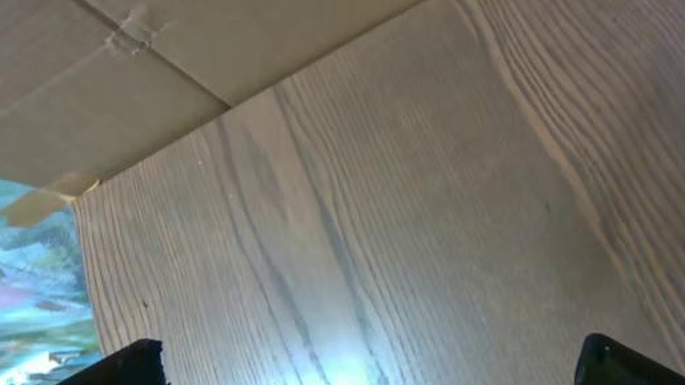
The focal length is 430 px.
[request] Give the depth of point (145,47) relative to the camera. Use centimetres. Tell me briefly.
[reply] Seen from the camera, point (145,47) lies at a depth of 34.1 centimetres.
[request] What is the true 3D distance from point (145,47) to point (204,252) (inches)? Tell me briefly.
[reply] Measured in 3D, the distance from point (145,47) to point (204,252) is 7.2 inches.
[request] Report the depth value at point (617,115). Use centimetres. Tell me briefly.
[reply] Measured from the camera, point (617,115) is 33.0 centimetres away.
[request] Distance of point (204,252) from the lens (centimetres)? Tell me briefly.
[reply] Seen from the camera, point (204,252) lies at a depth of 40.8 centimetres.
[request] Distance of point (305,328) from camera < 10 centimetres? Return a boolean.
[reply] false
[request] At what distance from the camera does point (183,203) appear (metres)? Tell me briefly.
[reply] The depth of point (183,203) is 0.429 metres.
